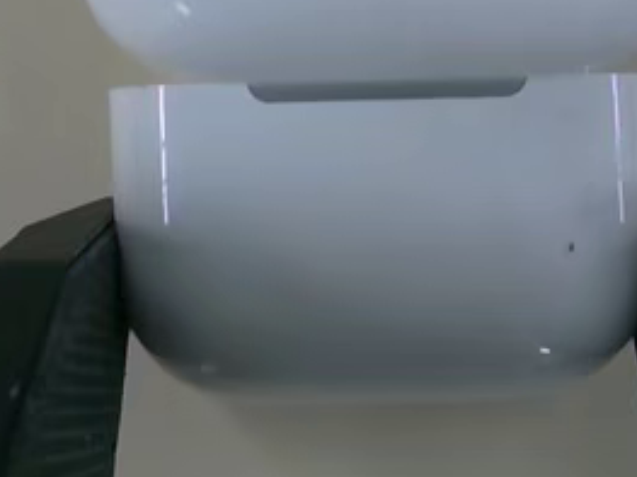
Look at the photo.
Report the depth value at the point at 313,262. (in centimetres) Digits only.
8.3
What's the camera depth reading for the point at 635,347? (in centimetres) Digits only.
8.9
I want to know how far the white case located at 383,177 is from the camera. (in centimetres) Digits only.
8.1
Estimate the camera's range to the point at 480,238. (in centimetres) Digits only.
8.2
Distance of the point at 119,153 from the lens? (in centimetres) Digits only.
8.5
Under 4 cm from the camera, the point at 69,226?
no
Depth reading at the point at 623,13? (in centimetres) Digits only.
7.3
